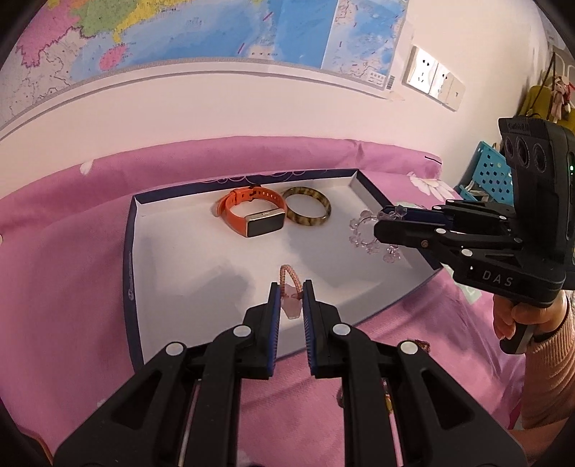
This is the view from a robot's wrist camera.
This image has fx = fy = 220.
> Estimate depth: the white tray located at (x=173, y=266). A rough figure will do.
0.18 m
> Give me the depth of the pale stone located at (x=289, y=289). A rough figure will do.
0.13 m
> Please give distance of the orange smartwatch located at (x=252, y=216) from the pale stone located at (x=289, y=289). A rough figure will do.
0.10 m
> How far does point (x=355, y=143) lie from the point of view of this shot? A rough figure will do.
0.36 m
